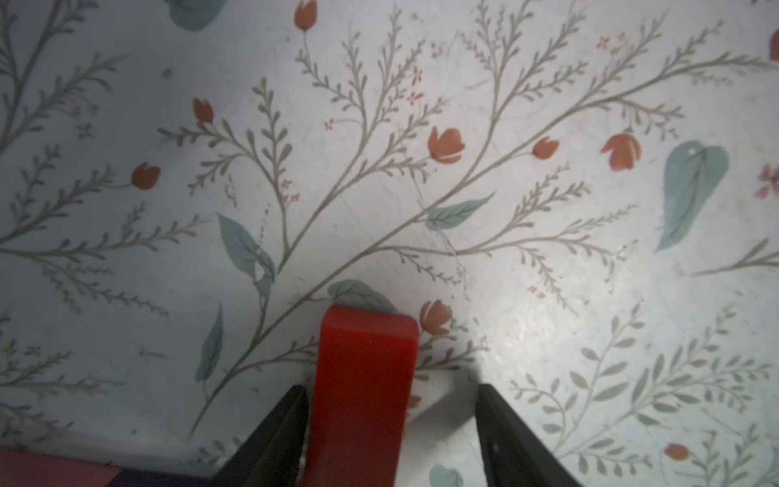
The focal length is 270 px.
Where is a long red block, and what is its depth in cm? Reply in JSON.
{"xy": [369, 342], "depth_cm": 8.0}
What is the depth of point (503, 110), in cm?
8.4
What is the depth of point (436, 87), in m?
0.083
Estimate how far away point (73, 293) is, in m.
0.093
